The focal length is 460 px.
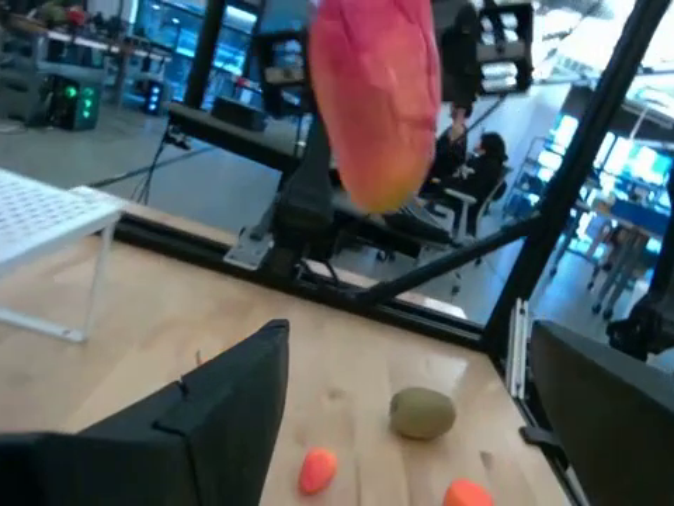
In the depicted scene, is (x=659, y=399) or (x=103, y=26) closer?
(x=659, y=399)

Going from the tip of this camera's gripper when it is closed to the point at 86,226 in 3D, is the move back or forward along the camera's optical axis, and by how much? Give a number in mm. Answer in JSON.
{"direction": "forward", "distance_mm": 259}

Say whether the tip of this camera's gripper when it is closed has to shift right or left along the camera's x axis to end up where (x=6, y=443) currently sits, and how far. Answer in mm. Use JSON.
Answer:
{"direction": "left", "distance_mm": 43}

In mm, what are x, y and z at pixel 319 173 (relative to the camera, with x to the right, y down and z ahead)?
(-24, -115, 667)

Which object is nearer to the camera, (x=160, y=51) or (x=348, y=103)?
(x=348, y=103)

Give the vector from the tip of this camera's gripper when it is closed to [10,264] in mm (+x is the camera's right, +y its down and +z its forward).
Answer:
(-214, -13, 177)

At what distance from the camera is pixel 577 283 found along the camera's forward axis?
4.91 metres

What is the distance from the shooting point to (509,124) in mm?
4038

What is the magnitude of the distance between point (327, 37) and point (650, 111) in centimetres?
511.5

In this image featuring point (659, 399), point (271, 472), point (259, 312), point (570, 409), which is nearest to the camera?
point (659, 399)

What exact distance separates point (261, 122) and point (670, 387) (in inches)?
47.45

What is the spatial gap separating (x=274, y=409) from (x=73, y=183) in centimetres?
373.0

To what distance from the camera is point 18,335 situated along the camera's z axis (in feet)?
1.40

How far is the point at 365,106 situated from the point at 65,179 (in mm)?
3708

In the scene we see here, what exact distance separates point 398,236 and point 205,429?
999 millimetres

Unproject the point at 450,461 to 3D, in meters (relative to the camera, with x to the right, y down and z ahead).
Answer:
(0.114, 0.209, 0.446)

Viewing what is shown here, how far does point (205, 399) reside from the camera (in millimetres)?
69

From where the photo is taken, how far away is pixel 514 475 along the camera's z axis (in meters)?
0.46

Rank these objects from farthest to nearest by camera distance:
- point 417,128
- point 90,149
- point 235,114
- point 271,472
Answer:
point 90,149 → point 235,114 → point 271,472 → point 417,128

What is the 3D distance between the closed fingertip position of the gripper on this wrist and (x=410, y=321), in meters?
0.62

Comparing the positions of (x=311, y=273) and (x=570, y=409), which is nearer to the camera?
(x=570, y=409)

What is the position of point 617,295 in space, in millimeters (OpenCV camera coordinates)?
(2825, 431, 4378)

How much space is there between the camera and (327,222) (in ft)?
2.20

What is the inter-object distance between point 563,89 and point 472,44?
173.84 inches

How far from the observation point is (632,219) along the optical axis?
4.22 m

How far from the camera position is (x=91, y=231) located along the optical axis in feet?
1.23

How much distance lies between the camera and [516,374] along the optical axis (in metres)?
0.65
